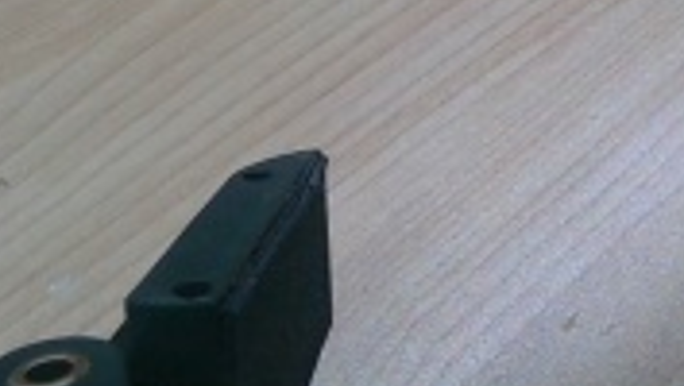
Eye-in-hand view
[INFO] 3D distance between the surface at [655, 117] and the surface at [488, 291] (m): 0.047
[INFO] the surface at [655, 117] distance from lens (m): 0.146
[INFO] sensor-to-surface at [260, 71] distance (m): 0.176
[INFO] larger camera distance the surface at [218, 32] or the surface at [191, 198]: surface at [218, 32]
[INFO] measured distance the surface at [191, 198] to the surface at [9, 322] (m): 0.035
